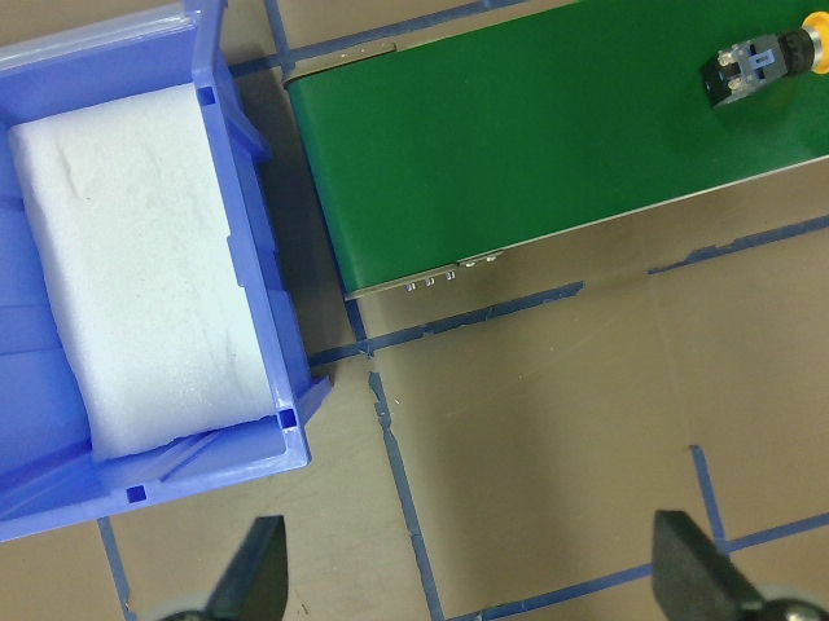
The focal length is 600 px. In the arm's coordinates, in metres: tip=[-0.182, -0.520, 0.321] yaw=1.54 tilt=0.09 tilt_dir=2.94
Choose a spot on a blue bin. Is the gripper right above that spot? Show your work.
Blue bin: pixel (53, 485)
Spot straight below the gripper: (427, 376)
Offset right in the image ≈ -0.254 m
Offset up in the image ≈ -0.061 m
Image right, in the arm's axes = (cos(yaw), sin(yaw)) = (cos(1.54), sin(1.54)) = (0.031, 1.000)
Image up, in the arm's axes = (-sin(yaw), cos(yaw)) = (-1.000, 0.031)
Move = offset right · image right + offset up · image up = -0.254 · (0.031, 1.000) + (-0.061) · (-1.000, 0.031) = (0.053, -0.256) m
Target = tip + move = (-0.182, -0.520) + (0.053, -0.256) = (-0.129, -0.776) m
Distance to move = √(0.053² + (-0.256)²) = 0.261 m
Lined up (within 0.02 m)? 0.261 ≥ 0.02, so no
